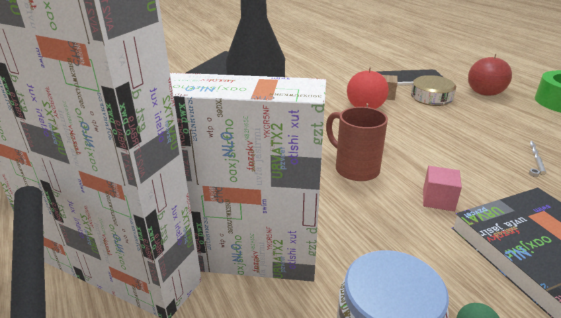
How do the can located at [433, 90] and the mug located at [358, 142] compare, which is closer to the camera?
the mug
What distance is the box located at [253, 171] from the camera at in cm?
39.5 centimeters
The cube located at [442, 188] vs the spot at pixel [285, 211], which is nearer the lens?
the spot at pixel [285, 211]
